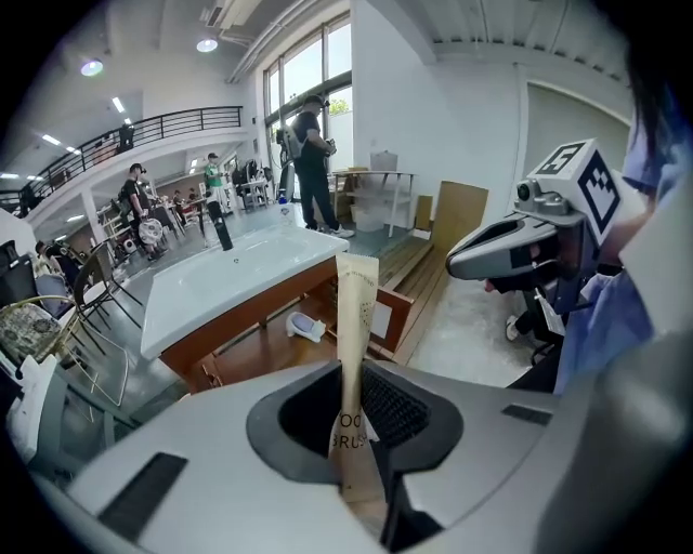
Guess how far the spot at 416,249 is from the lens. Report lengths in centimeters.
190.2 cm

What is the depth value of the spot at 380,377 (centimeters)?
8.3 cm

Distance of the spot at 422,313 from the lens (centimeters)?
117.5 cm

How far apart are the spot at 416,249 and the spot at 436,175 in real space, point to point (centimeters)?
105.1 cm

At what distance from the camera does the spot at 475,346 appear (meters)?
0.975 m

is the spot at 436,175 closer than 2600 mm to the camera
Yes

